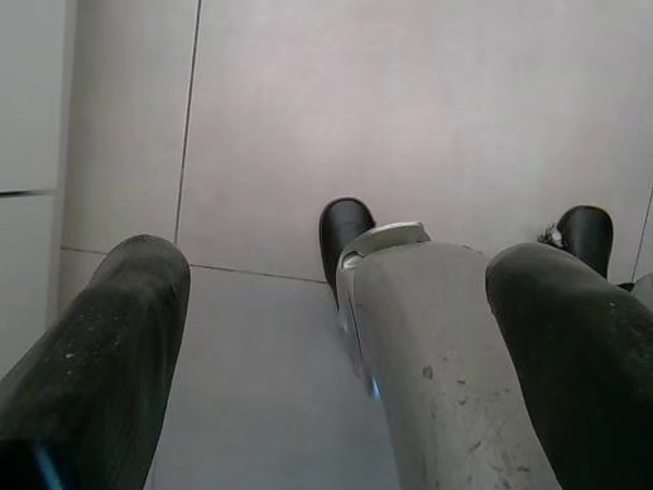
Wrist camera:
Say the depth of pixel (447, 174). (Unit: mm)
622 mm
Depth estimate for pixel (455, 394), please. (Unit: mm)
138 mm
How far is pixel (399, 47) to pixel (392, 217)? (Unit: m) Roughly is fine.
0.20 m
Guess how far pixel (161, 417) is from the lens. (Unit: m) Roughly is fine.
0.08 m
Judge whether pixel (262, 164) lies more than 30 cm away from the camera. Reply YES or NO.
YES
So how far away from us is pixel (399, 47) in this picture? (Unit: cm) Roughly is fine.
60 cm
